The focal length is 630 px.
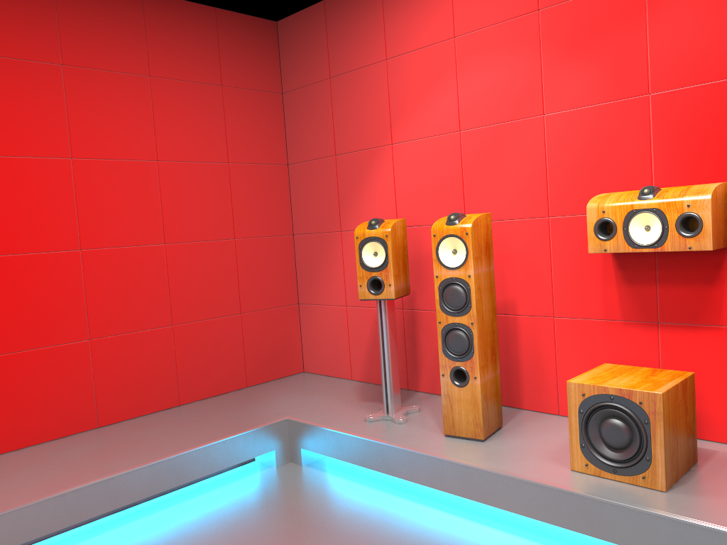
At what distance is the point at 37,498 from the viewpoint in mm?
2571

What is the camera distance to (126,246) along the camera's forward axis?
3.64 meters

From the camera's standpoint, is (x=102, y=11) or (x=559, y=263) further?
(x=102, y=11)

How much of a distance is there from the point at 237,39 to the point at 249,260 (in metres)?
1.47

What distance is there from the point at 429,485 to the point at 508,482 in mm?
425

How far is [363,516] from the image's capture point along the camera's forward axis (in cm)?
276

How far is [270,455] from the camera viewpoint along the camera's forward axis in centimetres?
343

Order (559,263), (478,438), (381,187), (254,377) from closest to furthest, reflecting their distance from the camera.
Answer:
1. (478,438)
2. (559,263)
3. (381,187)
4. (254,377)

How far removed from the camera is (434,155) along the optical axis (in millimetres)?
3565

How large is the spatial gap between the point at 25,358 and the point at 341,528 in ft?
6.15

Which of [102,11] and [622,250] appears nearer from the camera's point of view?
[622,250]

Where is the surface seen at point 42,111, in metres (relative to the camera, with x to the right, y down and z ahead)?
(-1.69, -0.85, 3.32)

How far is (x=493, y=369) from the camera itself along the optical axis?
2.97 metres

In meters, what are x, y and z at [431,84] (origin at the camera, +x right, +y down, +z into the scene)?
(0.38, -1.06, 3.53)

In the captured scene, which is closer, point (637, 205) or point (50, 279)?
point (637, 205)

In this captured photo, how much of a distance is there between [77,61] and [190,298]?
1487mm

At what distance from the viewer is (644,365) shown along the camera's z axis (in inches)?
112

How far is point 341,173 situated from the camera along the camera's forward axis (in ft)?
13.5

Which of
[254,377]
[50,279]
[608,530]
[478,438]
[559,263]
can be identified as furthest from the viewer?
[254,377]

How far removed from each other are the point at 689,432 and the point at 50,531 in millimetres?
2581

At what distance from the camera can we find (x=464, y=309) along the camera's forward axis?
2.85m

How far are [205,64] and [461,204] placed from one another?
1896mm

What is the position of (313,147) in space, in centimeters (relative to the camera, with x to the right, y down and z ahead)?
(-34, -85, 427)
